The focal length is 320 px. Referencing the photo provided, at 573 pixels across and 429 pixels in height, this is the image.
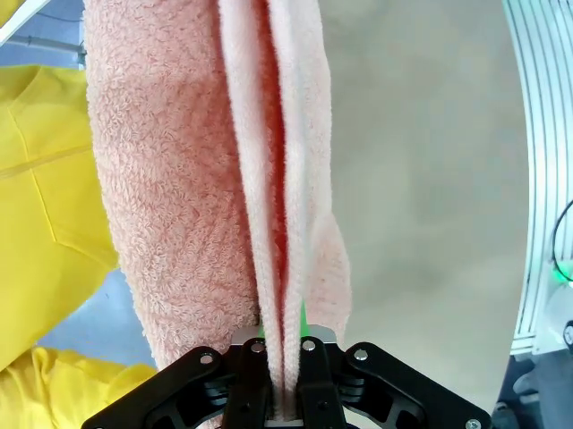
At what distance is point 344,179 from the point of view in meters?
0.48

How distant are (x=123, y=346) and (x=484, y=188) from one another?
7.445 ft

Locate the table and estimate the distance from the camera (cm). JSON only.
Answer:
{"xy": [421, 179], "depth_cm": 45.3}

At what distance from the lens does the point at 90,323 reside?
78.05 inches

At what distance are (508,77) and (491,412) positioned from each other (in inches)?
25.91

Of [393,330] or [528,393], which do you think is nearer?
[393,330]

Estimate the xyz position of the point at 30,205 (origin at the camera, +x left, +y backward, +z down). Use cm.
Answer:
(31.5, -31.4, -1.8)

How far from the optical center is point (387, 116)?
1.460 ft

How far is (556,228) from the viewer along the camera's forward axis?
20.63 inches

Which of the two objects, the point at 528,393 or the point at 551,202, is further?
the point at 528,393

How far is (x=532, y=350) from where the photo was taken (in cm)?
58.8

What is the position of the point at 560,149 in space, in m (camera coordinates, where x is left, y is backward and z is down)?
(-0.568, -0.488, -0.145)

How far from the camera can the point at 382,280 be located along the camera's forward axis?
0.50 m

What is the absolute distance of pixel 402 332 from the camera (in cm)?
51.4

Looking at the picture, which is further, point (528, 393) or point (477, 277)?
point (528, 393)

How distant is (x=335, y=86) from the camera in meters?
0.45

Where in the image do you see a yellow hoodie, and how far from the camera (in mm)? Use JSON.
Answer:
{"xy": [36, 223], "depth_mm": 322}

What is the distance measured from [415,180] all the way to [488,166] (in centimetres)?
12.0

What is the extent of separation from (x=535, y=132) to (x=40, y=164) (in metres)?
0.84
